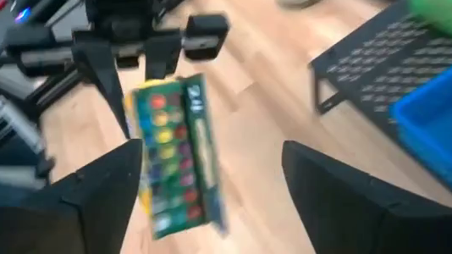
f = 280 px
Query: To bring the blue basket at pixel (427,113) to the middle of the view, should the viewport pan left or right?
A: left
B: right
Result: B
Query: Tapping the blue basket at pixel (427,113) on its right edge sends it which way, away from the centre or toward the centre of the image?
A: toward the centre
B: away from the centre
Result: A
